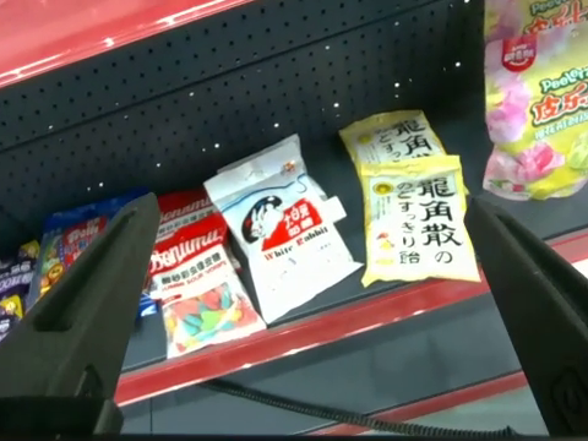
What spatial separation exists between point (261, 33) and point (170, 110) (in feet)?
0.524

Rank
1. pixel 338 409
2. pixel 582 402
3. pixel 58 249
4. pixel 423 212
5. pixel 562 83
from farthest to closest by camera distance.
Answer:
1. pixel 338 409
2. pixel 58 249
3. pixel 423 212
4. pixel 562 83
5. pixel 582 402

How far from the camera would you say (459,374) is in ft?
2.554

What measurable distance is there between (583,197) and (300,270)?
1.185 ft

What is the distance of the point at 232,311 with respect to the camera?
48.9 centimetres

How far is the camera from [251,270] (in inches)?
20.08

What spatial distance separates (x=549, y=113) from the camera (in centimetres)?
44.4

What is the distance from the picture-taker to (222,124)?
58.4 cm

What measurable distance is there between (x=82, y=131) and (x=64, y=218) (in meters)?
0.151

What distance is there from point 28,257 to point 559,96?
73.0 centimetres

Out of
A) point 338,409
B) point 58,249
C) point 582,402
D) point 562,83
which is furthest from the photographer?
point 338,409

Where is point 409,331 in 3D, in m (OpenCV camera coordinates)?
(0.240, 0.232, 0.839)

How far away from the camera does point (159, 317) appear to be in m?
0.518

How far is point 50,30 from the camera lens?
169 mm

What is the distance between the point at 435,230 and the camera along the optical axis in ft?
1.604

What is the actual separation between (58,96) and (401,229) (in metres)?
0.463

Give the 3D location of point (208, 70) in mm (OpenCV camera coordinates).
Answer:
(-111, -195, 526)

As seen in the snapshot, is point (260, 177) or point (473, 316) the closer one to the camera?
point (260, 177)

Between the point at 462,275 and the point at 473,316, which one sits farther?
the point at 473,316

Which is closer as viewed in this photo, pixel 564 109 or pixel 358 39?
pixel 564 109

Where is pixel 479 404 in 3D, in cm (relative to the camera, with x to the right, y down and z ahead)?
(36.7, 36.6, 79.9)

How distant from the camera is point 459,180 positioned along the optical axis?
52.7cm

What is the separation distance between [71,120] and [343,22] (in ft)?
1.242
